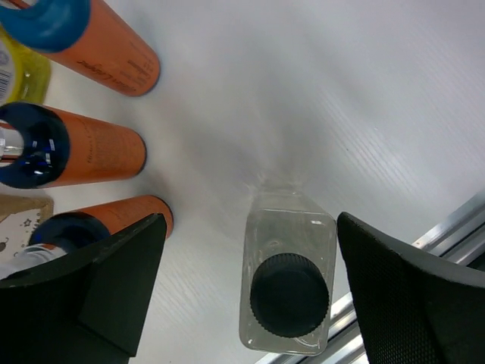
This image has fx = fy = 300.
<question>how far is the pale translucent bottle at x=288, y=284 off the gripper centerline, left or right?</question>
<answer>right: 1.6 centimetres</answer>
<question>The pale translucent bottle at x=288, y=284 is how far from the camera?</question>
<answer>11.7 centimetres</answer>
